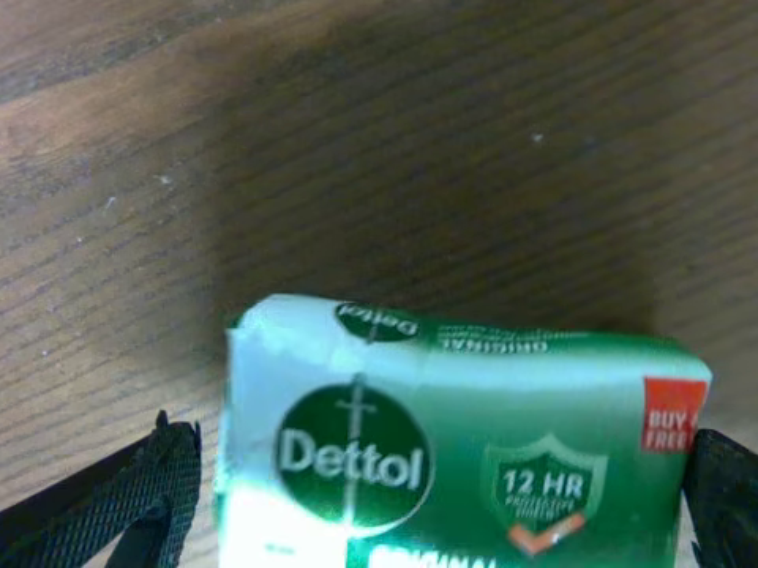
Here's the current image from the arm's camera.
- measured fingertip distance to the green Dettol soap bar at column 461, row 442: 0.012 m.
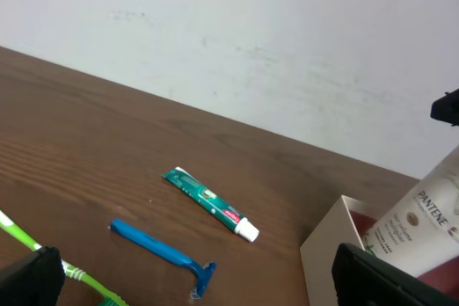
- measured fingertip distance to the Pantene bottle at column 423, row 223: 0.234 m.
